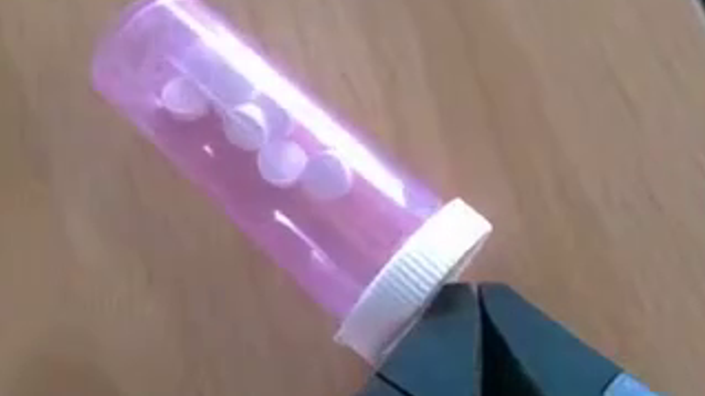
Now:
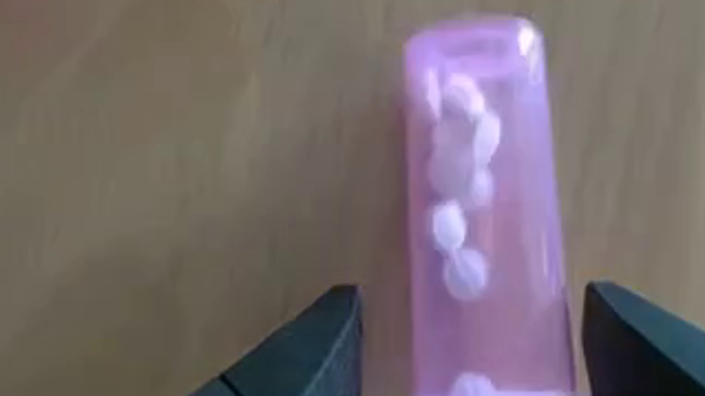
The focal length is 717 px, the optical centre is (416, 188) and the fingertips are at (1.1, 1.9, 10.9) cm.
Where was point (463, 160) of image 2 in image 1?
[243, 109]
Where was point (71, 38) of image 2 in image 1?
out of view
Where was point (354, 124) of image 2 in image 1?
[137, 165]
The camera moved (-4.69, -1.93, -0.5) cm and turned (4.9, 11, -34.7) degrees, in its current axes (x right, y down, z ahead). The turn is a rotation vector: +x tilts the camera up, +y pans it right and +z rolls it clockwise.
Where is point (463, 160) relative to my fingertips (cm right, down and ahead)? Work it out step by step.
Match in image 1: (243, 109)
Lens distortion: small
Without the rotation = (243, 109) rotated by (-4.9, -11, 34.7) degrees = (163, 34)
Shift in x = 163 - 463 = -300 px
Pixels from centre = 163 - 416 = -253 px
Depth = (focal length * move right - pixels from centre * move ahead) / shift = (717 * (-4.69) - (-253) * (-0.5)) / (-300) = (-3362.73 - 126.5) / (-300) = -3489.23 / (-300) = 11.6 cm
Right of the camera = (x - centre x) * depth / focal length = (463 - 416) * 11.6 / 717 = 0.8 cm
Down from the camera = (y - centre y) * depth / focal length = (160 - 188) * 11.6 / 717 = -0.5 cm
From the fingertips = (right, down, depth) - fingertips = (0.8, -0.5, 11.6) - (1.1, 1.9, 10.9) = (-0.3, -2.4, 0.7) cm
If I closed now, would that point be between the fingertips? no
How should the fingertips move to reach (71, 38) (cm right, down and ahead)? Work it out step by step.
Match in image 1: out of view, so can't triangulate
Depth ≈ 11.2 cm
Right of the camera = (x - centre x) * depth / focal length = (71 - 416) * 11.2 / 717 = -5.4 cm
Down from the camera = (y - centre y) * depth / focal length = (38 - 188) * 11.2 / 717 = -2.3 cm
From the fingertips = (right, down, depth) - fingertips = (-5.4, -2.3, 11.2) - (1.1, 1.9, 10.9) = (-6.5, -4.2, 0.3) cm
If I closed now, would that point be between the fingertips? no
